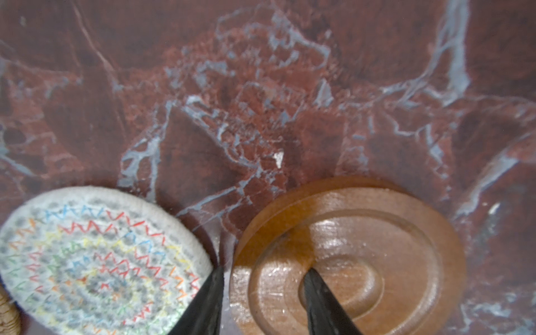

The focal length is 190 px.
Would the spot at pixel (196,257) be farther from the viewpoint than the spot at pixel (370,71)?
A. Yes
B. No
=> A
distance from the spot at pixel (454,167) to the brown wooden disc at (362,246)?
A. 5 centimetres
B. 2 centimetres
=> A
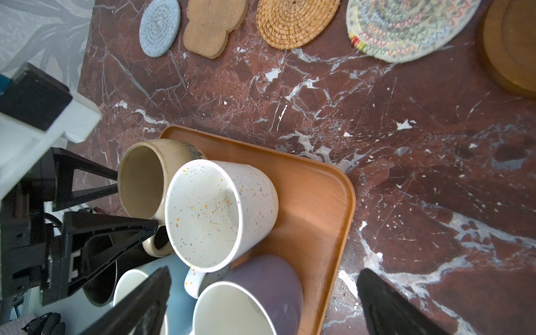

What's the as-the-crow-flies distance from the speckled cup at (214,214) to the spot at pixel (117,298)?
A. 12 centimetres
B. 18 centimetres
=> A
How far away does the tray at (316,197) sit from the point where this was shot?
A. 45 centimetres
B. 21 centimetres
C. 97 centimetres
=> B
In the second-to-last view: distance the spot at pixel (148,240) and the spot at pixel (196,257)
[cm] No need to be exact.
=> 2 centimetres
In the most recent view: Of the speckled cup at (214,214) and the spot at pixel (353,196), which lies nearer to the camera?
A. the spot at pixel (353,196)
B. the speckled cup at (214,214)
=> A
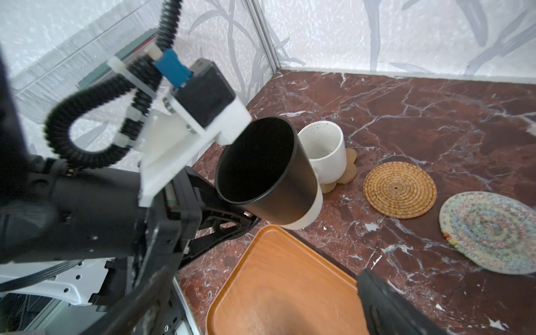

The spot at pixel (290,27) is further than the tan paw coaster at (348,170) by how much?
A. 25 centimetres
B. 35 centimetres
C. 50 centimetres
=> A
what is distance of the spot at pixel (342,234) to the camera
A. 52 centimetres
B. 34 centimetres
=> B
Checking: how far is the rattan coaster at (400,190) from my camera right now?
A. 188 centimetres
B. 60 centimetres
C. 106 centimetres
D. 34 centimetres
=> D
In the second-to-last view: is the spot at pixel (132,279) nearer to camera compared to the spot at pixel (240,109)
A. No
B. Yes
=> B
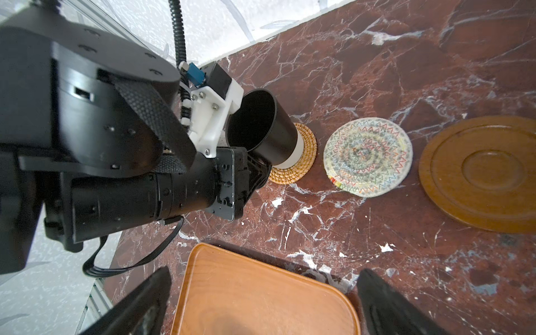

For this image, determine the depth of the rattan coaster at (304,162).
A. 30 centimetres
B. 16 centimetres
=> A
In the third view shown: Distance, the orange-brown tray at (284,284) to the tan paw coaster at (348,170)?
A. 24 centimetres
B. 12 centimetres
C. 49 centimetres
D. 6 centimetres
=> A
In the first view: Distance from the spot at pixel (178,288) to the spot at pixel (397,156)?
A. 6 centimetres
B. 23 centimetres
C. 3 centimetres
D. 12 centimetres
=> D
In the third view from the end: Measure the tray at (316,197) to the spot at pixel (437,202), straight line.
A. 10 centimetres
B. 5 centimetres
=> A
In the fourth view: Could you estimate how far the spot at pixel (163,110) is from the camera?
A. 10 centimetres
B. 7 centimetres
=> A
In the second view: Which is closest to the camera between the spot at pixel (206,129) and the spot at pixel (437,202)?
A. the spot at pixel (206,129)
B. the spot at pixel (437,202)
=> B
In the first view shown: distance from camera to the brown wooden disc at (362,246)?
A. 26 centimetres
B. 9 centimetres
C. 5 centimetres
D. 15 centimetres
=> B
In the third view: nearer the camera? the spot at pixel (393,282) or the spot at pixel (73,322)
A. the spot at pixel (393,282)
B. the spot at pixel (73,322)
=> A
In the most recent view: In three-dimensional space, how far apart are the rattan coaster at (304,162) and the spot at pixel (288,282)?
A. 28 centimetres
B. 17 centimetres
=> B
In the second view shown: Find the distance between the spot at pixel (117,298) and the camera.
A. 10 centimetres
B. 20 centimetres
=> B
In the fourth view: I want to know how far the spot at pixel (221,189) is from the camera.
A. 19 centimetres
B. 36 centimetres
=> A
